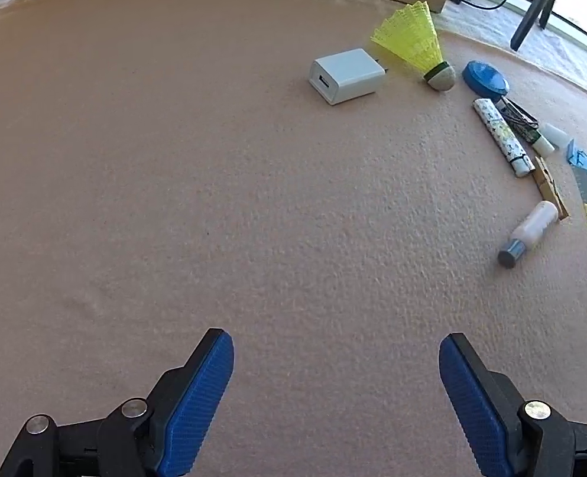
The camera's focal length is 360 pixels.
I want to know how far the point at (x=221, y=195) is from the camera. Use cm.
about 21.1 cm
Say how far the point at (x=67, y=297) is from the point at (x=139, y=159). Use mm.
about 95 mm
